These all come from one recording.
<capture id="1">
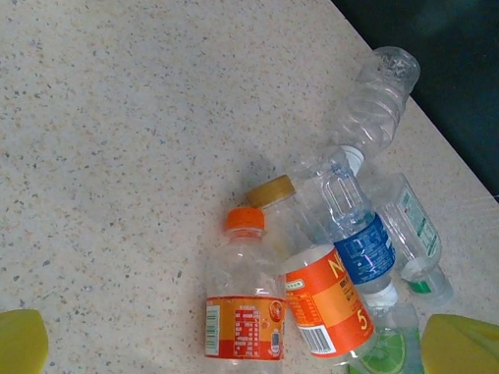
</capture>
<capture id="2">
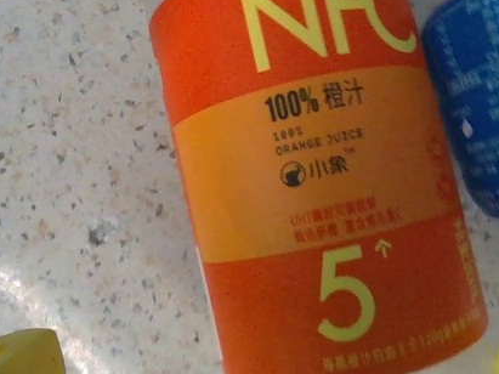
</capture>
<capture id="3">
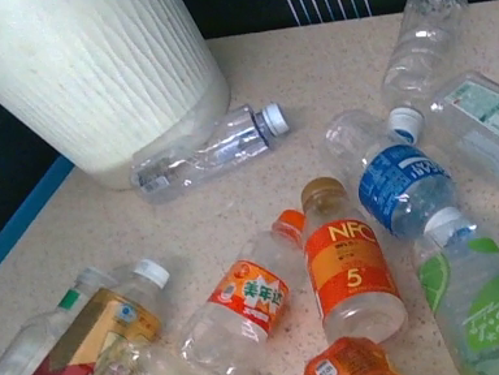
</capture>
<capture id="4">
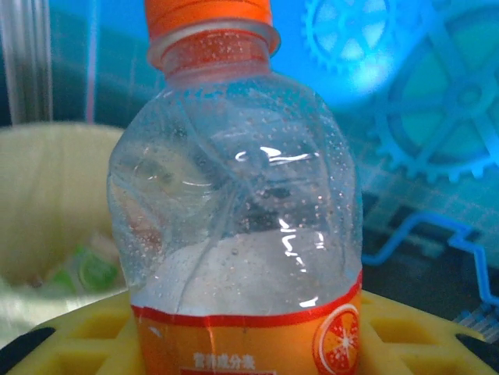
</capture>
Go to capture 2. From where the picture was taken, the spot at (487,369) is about 13.0 centimeters away.
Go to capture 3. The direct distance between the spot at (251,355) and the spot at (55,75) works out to 33.4 centimeters.
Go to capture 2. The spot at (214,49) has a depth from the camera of 8.9 centimeters.
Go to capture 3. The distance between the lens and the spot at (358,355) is 29.7 centimeters.
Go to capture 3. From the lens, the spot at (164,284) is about 51.2 centimeters away.
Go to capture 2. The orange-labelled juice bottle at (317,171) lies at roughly 8.3 centimeters from the camera.
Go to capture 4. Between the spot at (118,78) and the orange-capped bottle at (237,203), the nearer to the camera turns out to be the orange-capped bottle at (237,203).
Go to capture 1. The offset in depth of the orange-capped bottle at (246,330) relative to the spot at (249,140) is -10.6 centimeters.
